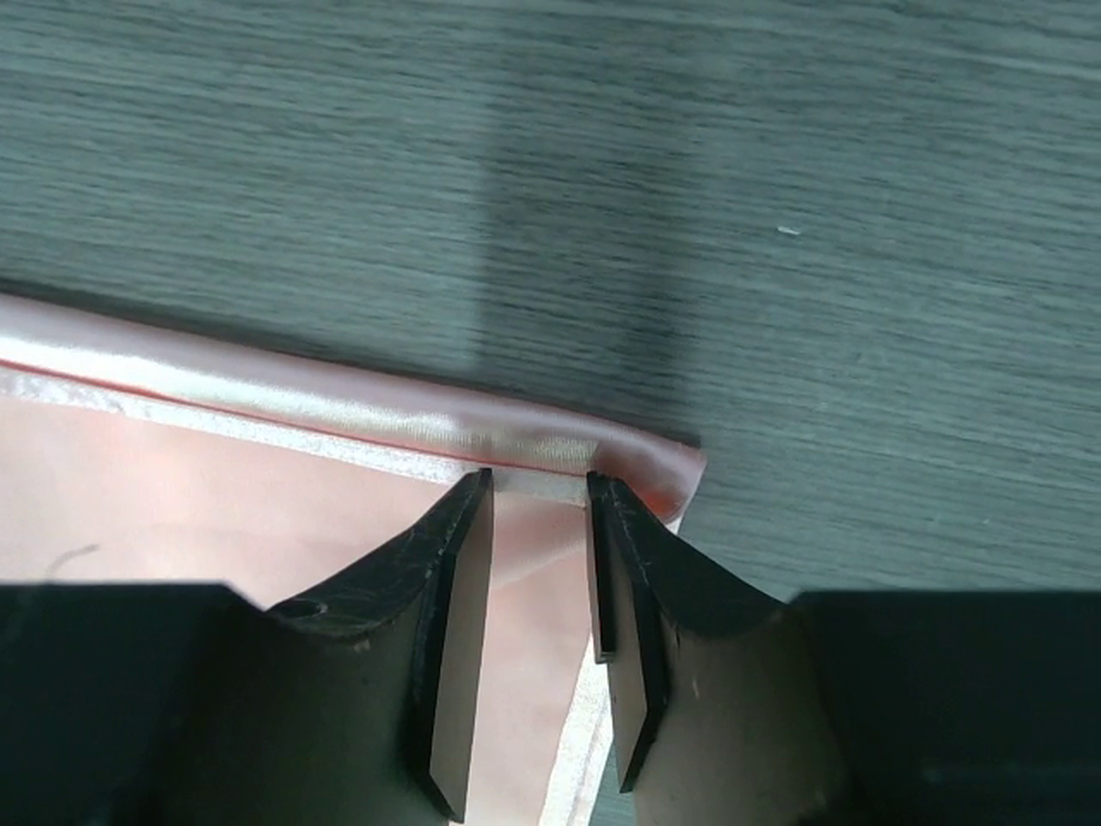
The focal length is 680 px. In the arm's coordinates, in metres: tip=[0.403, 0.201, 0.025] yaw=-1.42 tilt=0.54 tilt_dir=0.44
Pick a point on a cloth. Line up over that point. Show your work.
Cloth: at (166, 455)
Where the gripper would land: (544, 483)
Gap right in the picture ~ -0.095 m
Gap up in the picture ~ -0.001 m
Picture right, in the arm's axes = (cos(yaw), sin(yaw)) = (cos(-1.42), sin(-1.42)) = (0.150, -0.989)
Picture up, in the arm's axes = (-sin(yaw), cos(yaw)) = (0.989, 0.150)
Move = gap right * picture right + gap up * picture up = -0.095 * (0.150, -0.989) + (-0.001) * (0.989, 0.150) = (-0.015, 0.094) m
Target = tip + move = (0.403, 0.201) + (-0.015, 0.094) = (0.388, 0.295) m
Distance to move = sqrt((-0.015)**2 + 0.094**2) = 0.095 m
Already lined up (within 0.02 m)? 0.095 >= 0.02, so no
